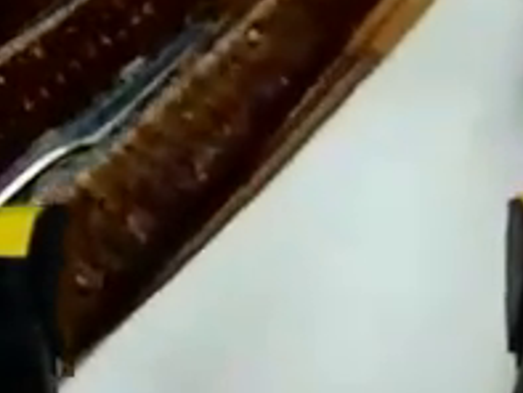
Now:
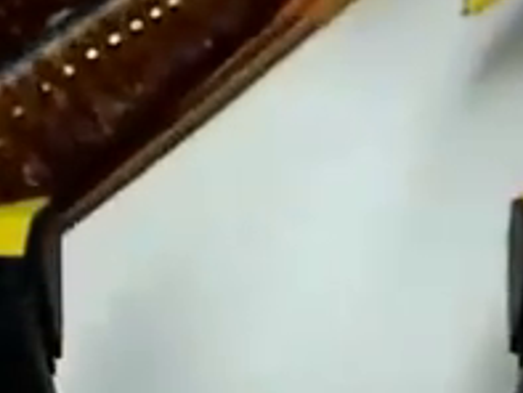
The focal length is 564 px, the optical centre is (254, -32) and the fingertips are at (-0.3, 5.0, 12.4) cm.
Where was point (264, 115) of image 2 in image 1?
[342, 145]
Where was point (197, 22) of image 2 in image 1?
[273, 62]
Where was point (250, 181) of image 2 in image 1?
[339, 210]
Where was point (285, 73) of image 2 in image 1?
[358, 102]
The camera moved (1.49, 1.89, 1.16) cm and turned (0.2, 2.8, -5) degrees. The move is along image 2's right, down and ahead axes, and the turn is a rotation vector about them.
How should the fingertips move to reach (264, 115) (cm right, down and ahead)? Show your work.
In image 1: (342, 145)
Lens distortion: too large to triangulate
Estimated depth ≈ 20.3 cm
Right of the camera = (x - centre x) * depth / focal length = (264 - 254) * 20.3 / 564 = 0.4 cm
Down from the camera = (y - centre y) * depth / focal length = (115 - (-32)) * 20.3 / 564 = 5.3 cm
From the fingertips = (right, down, depth) - fingertips = (0.4, 5.3, 20.3) - (-0.3, 5.0, 12.4) = (0.7, 0.3, 7.9) cm
Between the fingers? no
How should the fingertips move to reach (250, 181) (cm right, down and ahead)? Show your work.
In image 1: (339, 210)
Lens distortion: too large to triangulate
Estimated depth ≈ 17.7 cm
Right of the camera ≈ -0.1 cm
Down from the camera ≈ 7.0 cm
From the fingertips = (right, down, depth) - fingertips = (-0.1, 7.0, 17.7) - (-0.3, 5.0, 12.4) = (0.2, 2.0, 5.3) cm
Between the fingers? no
